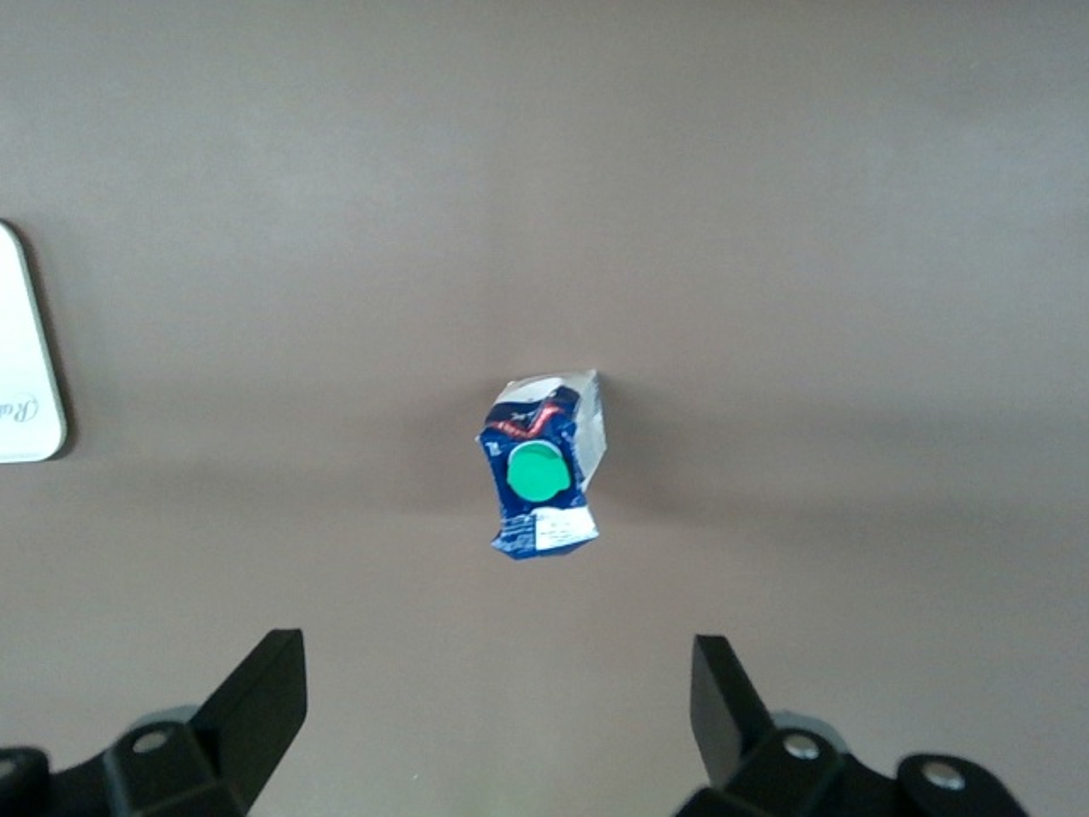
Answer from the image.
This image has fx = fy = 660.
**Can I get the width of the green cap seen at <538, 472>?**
37 mm

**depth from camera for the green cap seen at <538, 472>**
Roughly 386 mm from the viewpoint.

